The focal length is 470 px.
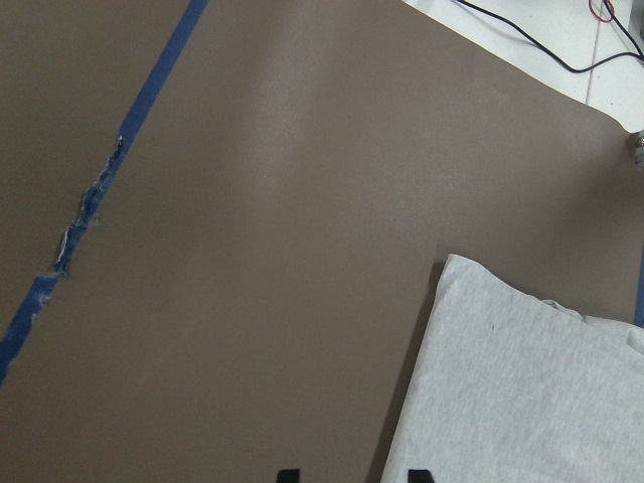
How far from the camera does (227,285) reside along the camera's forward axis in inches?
10.80

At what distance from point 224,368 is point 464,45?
0.305 meters

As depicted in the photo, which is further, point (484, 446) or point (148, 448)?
point (484, 446)

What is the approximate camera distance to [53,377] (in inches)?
9.30

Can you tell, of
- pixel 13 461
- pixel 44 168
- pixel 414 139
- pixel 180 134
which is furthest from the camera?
pixel 414 139

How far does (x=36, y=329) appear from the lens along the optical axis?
9.40 inches

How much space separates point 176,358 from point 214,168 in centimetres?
11.4

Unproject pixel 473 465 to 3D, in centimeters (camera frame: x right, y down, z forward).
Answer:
(9.6, 14.1, 29.7)

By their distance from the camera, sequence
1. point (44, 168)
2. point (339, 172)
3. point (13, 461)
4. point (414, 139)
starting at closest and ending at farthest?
point (13, 461) → point (44, 168) → point (339, 172) → point (414, 139)

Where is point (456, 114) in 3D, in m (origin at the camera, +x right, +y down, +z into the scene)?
(0.102, -0.099, 0.356)

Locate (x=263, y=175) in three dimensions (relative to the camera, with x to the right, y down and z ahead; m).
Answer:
(-0.038, -0.043, 0.296)

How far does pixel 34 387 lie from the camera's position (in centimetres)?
23.3

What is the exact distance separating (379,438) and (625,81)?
22.34 inches

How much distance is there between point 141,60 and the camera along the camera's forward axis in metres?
0.287

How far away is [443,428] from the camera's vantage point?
29.6cm

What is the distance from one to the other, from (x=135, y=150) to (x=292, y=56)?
125 mm

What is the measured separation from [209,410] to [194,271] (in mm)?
77

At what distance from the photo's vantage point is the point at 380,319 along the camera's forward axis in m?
0.300

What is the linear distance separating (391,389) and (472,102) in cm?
22.6

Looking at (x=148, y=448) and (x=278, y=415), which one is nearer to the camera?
(x=148, y=448)

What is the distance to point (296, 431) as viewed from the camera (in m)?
0.268

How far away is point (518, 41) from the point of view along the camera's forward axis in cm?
54.7

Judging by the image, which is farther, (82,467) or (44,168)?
(44,168)
